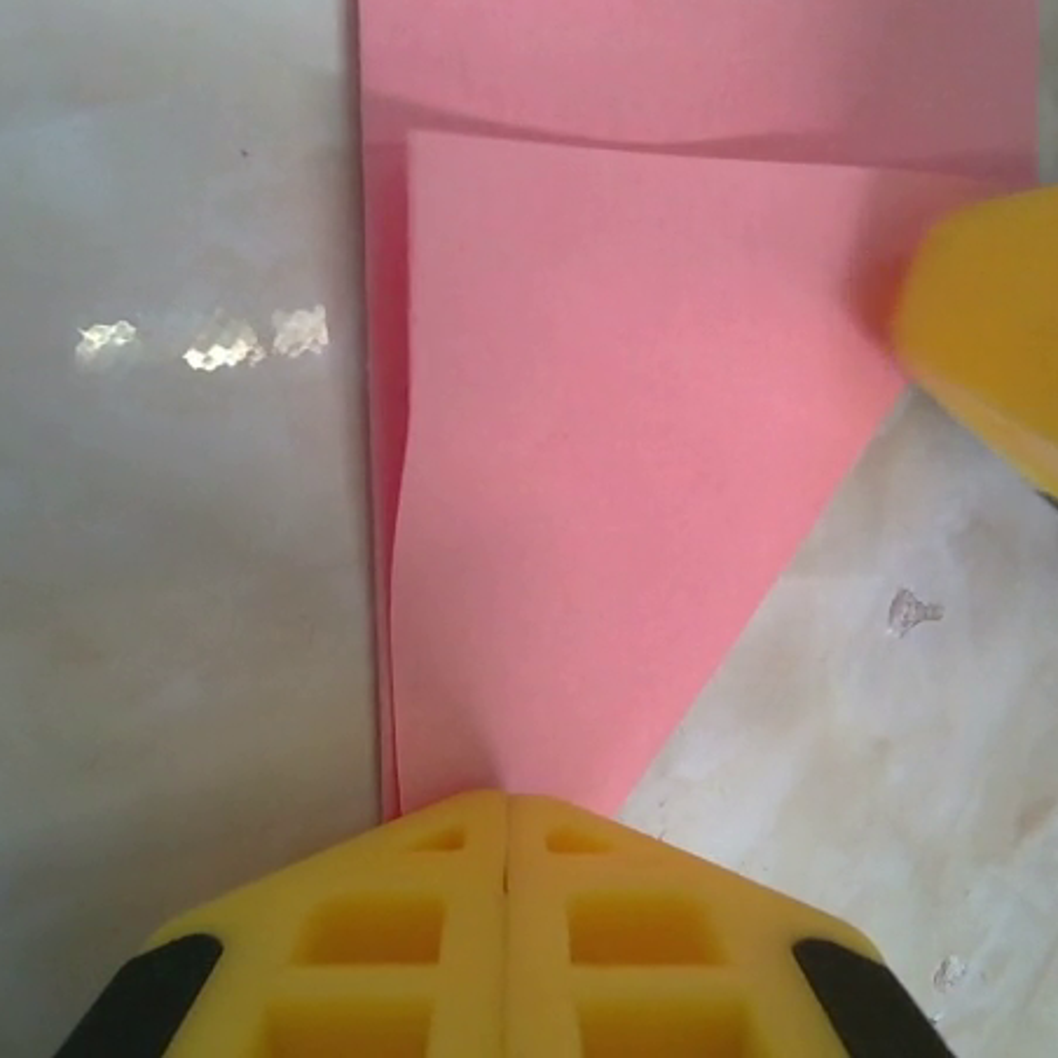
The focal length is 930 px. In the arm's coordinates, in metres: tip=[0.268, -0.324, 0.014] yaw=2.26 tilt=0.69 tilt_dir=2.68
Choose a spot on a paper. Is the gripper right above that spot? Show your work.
Paper: pixel (633, 473)
Going straight down, the gripper lands at: (494, 830)
Error right in the picture ≈ 0.014 m
Error up in the picture ≈ 0.036 m
Picture right, in the arm's axes = (cos(yaw), sin(yaw)) = (cos(2.26), sin(2.26)) = (-0.636, 0.772)
Picture up, in the arm's axes = (-sin(yaw), cos(yaw)) = (-0.772, -0.636)
Move = error right × picture right + error up × picture up = 0.014 × (-0.636, 0.772) + 0.036 × (-0.772, -0.636) = (-0.037, -0.012) m
Goal = tip + move = (0.268, -0.324) + (-0.037, -0.012) = (0.231, -0.336) m
Length of the move = √((-0.037)² + (-0.012)²) = 0.039 m
Lined up (within 0.02 m)? 0.039 ≥ 0.02, so no
